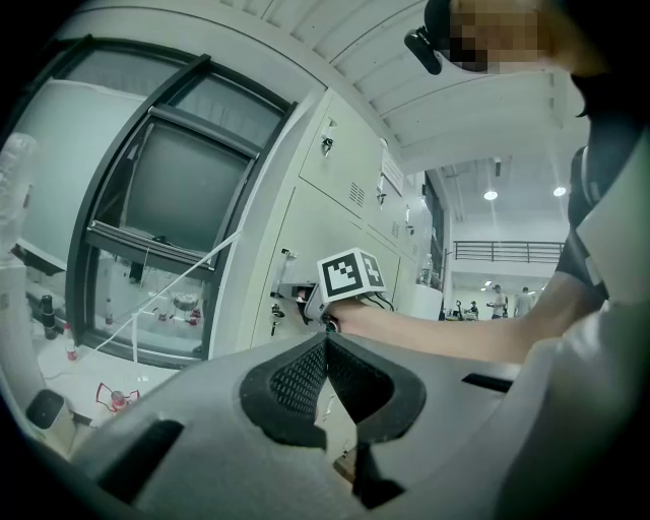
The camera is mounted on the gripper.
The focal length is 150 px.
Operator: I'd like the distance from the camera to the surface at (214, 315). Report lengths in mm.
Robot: 752
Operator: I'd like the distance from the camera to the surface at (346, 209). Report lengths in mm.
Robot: 451
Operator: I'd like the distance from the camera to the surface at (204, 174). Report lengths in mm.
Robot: 739
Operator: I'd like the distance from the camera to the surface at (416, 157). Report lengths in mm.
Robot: 1396
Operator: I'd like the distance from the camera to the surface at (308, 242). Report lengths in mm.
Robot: 369
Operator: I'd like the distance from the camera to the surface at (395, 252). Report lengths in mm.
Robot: 660
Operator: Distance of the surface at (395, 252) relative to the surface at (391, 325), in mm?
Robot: 541
